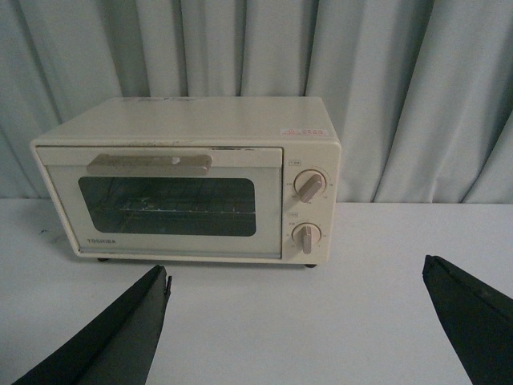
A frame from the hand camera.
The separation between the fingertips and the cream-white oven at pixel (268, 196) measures 28 centimetres.
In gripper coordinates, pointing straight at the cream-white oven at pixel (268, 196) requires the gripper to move down.
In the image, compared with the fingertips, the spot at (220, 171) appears higher.
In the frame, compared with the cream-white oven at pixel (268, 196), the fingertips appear lower.
